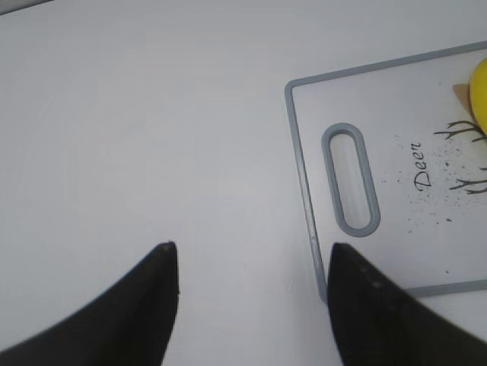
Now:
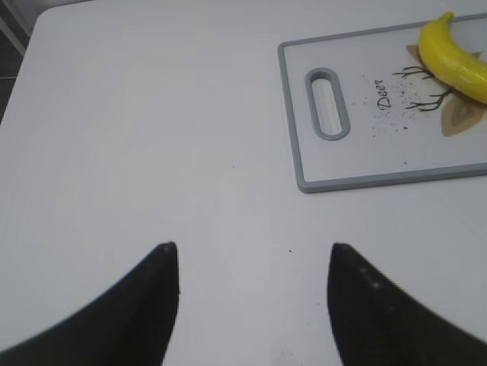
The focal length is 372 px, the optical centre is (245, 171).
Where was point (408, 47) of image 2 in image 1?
[455, 88]
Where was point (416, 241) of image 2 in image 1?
out of view
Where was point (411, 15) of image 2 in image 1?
[461, 27]
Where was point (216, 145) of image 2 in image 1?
[222, 238]
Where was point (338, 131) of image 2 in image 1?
[366, 223]
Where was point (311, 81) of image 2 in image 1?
[329, 140]
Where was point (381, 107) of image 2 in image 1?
[419, 188]
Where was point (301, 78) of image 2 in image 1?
[317, 141]
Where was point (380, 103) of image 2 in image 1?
[417, 180]
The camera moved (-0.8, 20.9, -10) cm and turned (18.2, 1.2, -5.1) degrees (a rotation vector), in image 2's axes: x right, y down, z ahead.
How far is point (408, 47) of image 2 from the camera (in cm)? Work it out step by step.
Same point in image 1: (455, 88)
Lens distortion: small
Without the rotation = (455, 88) rotated by (-18.2, -1.2, 5.1) degrees = (444, 226)
Disparity in y = 226 - 47 = 179 px
Pixels from centre = 226 - 171 = 55 px
Depth = (focal length * move down - pixels from centre * move ahead) / disparity = (372 * 20.9 - 55 * (-10)) / 179 = (7774.8 - (-550)) / 179 = 8324.8 / 179 = 46.5 cm
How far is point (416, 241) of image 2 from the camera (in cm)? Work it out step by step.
Same point in image 1: out of view, so can't triangulate
Estimated depth: about 34.9 cm
